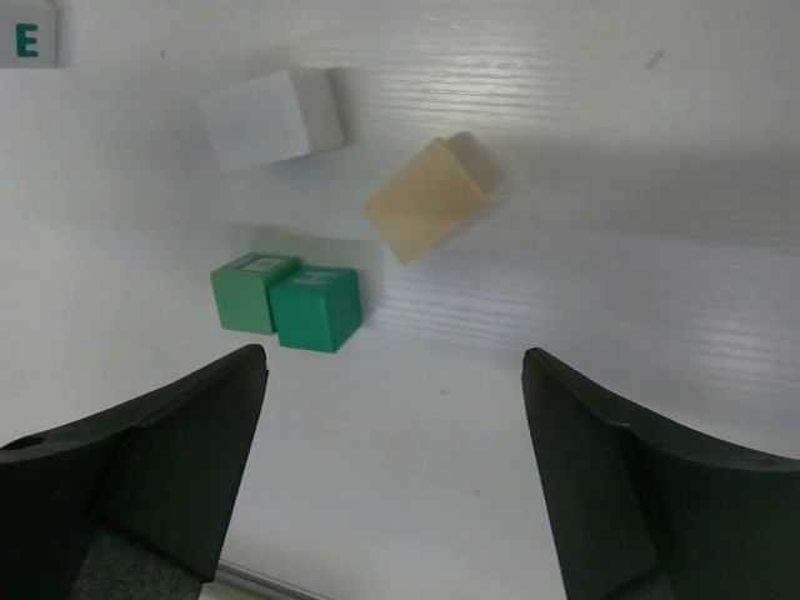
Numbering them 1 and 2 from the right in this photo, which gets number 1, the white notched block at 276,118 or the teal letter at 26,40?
the white notched block
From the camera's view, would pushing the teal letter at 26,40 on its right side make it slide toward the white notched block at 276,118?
no
